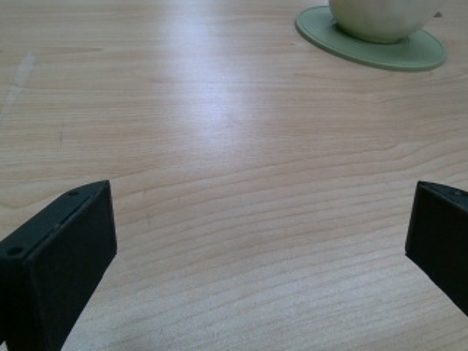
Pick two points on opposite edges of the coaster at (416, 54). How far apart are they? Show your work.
Physical span ≈ 15.0 cm
Opposite edges: (296, 23), (444, 59)
Apparent span = sqrt((444 - 296)^2 + (59 - 23)^2) = 152 px
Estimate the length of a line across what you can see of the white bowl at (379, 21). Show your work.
Physical span ≈ 8.2 cm
Opposite edges: (337, 21), (427, 21)
Apparent span = 427 - 337 = 90 px
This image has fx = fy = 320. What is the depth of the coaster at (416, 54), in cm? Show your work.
Depth = focal length * physical span / apparent span = 320 * 15.0 / 152 = 31.6 cm
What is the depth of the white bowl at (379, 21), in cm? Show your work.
Depth = focal length * physical span / apparent span = 320 * 8.2 / 90 = 29.2 cm
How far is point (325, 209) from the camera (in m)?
0.16
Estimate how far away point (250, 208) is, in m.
0.16
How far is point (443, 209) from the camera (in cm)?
8.1
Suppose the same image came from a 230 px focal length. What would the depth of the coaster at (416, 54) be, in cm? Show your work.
Depth = focal length * physical span / apparent span = 230 * 15.0 / 152 = 22.7 cm
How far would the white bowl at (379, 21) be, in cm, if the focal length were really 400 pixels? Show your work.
Depth = focal length * physical span / apparent span = 400 * 8.2 / 90 = 36.4 cm
